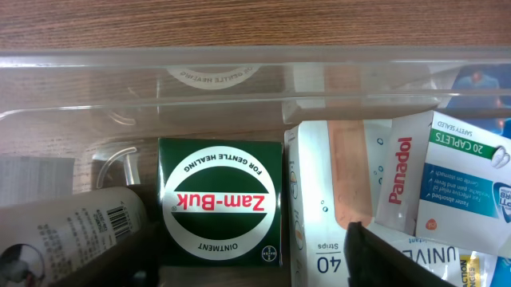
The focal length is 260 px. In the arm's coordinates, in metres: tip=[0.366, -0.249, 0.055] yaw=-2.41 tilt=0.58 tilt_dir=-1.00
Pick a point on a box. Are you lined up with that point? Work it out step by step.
Box: at (219, 174)
Going straight down, the gripper lands at: (246, 220)
Gap right in the image ≈ -0.014 m
Gap up in the image ≈ 0.022 m
Image right, in the arm's axes = (cos(yaw), sin(yaw)) = (cos(-2.41), sin(-2.41)) = (-0.744, -0.668)
Image up, in the arm's axes = (-sin(yaw), cos(yaw)) = (0.668, -0.744)
Move = gap right × image right + gap up × image up = -0.014 × (-0.744, -0.668) + 0.022 × (0.668, -0.744) = (0.025, -0.007) m
Target = tip + move = (0.366, -0.249) + (0.025, -0.007) = (0.391, -0.256) m
Distance to move = √(0.025² + (-0.007)²) = 0.026 m
Lined up (within 0.02 m)? 0.026 ≥ 0.02, so no
